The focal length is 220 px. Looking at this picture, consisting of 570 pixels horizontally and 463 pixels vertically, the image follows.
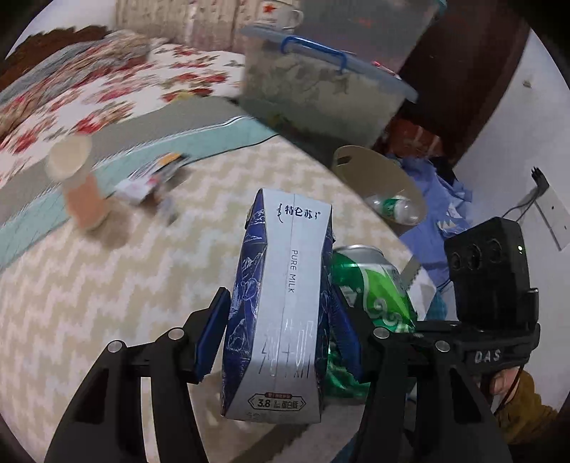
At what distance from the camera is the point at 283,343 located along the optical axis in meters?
0.082

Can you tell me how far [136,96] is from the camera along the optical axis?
0.498 m

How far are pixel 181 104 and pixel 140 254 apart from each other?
0.366 metres

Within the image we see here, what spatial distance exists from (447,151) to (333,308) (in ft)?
4.293

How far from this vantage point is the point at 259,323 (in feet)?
0.278

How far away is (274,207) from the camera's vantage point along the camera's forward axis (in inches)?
4.63

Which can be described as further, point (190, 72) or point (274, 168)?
point (190, 72)

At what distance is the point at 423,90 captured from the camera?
800 millimetres

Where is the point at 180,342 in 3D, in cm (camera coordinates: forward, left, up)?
(6.7, 3.6, -3.7)

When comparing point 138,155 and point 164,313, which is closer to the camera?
point 164,313

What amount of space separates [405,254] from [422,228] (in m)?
0.460

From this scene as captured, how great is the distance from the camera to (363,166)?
1.487 feet

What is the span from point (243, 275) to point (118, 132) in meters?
0.377

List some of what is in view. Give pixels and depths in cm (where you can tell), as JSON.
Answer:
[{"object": "zigzag-patterned cover", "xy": [107, 285], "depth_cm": 13.9}, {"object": "paper cup", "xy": [77, 182]}, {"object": "plastic bottle", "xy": [392, 208], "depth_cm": 32.1}, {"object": "floral quilt", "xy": [107, 100]}, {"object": "snack wrapper", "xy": [150, 178], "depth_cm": 18.8}, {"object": "beige waste bin", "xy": [374, 167], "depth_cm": 45.0}]

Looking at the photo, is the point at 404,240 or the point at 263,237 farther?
the point at 404,240

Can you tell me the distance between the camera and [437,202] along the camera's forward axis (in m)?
0.669

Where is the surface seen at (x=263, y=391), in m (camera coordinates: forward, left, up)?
(0.071, 0.006, -0.060)

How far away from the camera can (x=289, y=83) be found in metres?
0.432
